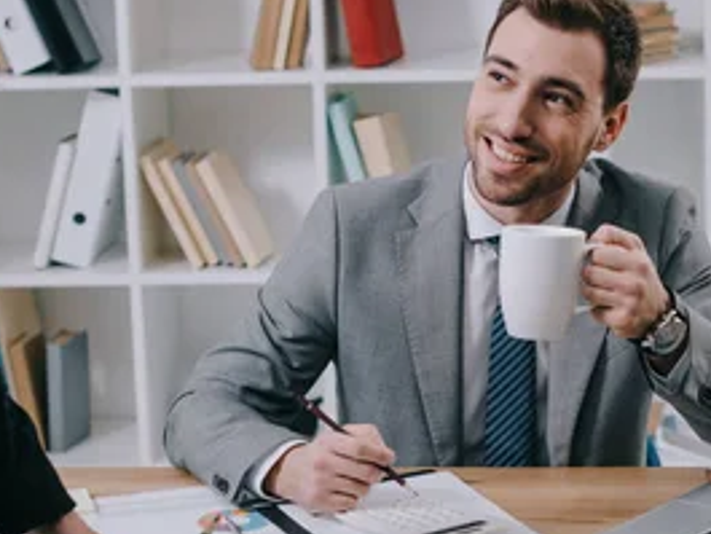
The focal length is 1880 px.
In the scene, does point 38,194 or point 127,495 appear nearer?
point 127,495

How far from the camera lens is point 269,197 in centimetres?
402

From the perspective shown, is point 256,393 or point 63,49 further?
point 63,49

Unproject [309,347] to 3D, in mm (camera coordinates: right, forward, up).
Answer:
(-56, 2351, -100)

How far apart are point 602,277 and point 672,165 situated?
2.02m

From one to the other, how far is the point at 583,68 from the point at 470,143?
0.55 ft

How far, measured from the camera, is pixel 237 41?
3991 millimetres

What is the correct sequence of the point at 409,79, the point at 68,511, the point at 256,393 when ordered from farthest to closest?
1. the point at 409,79
2. the point at 256,393
3. the point at 68,511

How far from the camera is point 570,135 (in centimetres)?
230

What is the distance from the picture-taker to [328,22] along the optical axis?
378 cm

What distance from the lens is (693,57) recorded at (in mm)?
3665

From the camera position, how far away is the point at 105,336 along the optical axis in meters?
4.14

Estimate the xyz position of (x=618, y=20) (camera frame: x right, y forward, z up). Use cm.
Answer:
(33, 235, 31)

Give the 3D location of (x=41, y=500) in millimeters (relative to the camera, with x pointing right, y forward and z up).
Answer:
(-287, 1755, -214)

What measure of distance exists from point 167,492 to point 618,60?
81 centimetres

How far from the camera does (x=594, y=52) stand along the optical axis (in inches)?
91.3

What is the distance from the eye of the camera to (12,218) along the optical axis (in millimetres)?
4125

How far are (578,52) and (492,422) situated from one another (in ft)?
1.54

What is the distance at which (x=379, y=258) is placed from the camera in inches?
92.0

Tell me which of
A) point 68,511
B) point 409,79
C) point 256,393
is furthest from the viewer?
point 409,79

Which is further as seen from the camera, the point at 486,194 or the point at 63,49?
the point at 63,49

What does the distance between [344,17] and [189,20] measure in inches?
17.6

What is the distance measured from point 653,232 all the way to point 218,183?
1.57m
